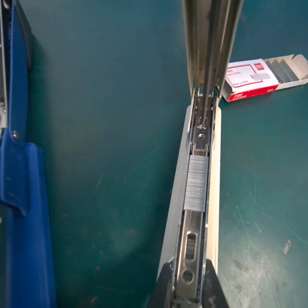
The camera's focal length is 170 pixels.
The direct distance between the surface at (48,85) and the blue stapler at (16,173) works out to 3.3 inches.
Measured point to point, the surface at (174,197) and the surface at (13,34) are 6.5 inches apart.
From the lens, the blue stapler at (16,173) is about 4.5 inches away.
